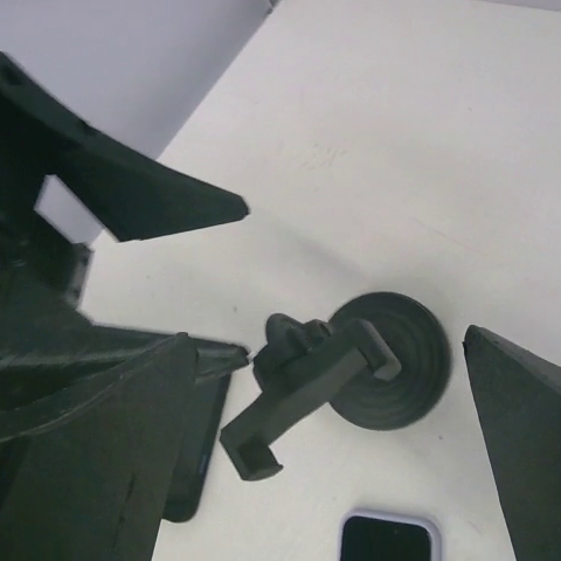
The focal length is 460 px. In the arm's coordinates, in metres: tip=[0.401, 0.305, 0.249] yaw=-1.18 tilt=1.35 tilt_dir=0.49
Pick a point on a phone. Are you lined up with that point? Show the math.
Phone: at (373, 537)
Going straight down, the gripper lands at: (463, 431)
Error right in the picture: about -0.073 m
Error up in the picture: about -0.072 m
Picture right, in the arm's axes = (cos(yaw), sin(yaw)) = (cos(-1.18), sin(-1.18)) = (0.381, -0.925)
Picture up, in the arm's axes = (-sin(yaw), cos(yaw)) = (0.925, 0.381)
Move = error right * picture right + error up * picture up = -0.073 * (0.381, -0.925) + (-0.072) * (0.925, 0.381) = (-0.094, 0.040) m
New position = tip + move = (0.401, 0.305) + (-0.094, 0.040) = (0.307, 0.345) m
Length of the move = sqrt((-0.094)^2 + 0.040^2) = 0.102 m
Lined up (within 0.02 m)? 0.102 >= 0.02, so no
